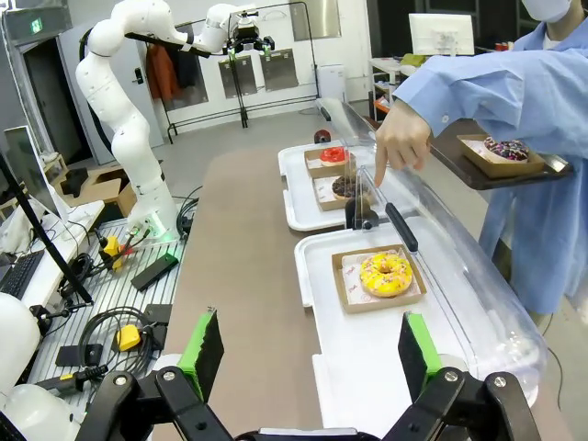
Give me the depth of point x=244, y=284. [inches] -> Approximately 25.2 in
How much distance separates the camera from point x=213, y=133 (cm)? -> Approximately 417.2 cm
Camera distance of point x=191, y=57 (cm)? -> Approximately 381.0 cm
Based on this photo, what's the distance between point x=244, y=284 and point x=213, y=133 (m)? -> Approximately 3.913 m
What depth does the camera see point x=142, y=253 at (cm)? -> Approximately 102.2 cm
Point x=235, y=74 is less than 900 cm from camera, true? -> Yes
